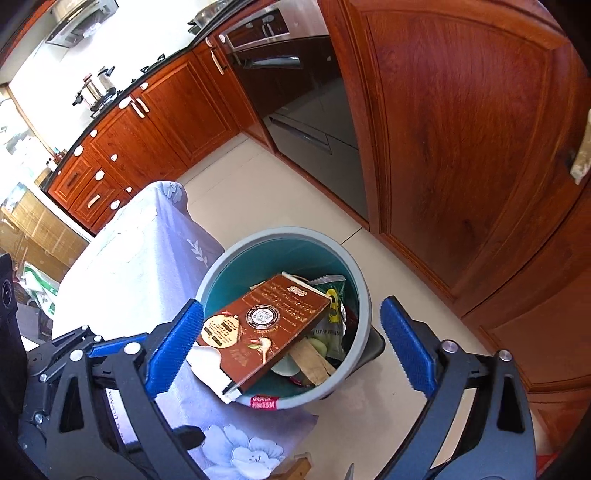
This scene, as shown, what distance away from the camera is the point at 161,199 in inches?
17.02

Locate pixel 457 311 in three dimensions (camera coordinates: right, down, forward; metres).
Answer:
(0.405, 0.181, 0.432)

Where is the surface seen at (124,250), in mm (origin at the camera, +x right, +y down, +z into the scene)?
(-325, 24, 348)

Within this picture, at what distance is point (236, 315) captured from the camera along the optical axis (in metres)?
0.272

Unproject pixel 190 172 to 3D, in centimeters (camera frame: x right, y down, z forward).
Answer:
(-65.9, -41.7, 131.6)

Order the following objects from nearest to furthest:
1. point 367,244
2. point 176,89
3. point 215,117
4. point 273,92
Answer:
point 273,92
point 367,244
point 176,89
point 215,117

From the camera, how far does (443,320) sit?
0.496 metres

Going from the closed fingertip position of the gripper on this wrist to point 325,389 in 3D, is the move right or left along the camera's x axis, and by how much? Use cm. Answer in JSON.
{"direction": "right", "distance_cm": 3.0}

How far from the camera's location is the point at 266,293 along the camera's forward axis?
0.311m

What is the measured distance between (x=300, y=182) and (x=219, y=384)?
88.6 centimetres

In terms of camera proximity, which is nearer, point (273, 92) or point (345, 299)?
point (345, 299)

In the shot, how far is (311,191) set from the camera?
3.051ft

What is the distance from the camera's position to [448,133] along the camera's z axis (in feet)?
0.677

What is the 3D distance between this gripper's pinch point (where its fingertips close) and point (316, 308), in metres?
0.175

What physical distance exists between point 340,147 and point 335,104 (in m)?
0.125

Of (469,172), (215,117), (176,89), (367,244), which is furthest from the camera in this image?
(215,117)

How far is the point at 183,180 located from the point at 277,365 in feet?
4.427

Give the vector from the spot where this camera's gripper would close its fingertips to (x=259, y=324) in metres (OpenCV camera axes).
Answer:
(-0.043, 0.070, 0.136)

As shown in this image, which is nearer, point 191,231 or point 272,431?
point 272,431

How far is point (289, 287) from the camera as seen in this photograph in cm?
32.3

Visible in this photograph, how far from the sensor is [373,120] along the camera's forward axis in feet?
1.047

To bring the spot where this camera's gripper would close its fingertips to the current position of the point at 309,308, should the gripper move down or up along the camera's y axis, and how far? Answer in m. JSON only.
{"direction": "down", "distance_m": 0.057}

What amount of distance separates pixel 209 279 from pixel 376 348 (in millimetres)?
439

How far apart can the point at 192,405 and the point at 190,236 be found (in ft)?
1.225

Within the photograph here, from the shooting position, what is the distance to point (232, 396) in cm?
18.9

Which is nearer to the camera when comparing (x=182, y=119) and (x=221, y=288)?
(x=221, y=288)

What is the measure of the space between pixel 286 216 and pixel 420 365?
85.7cm
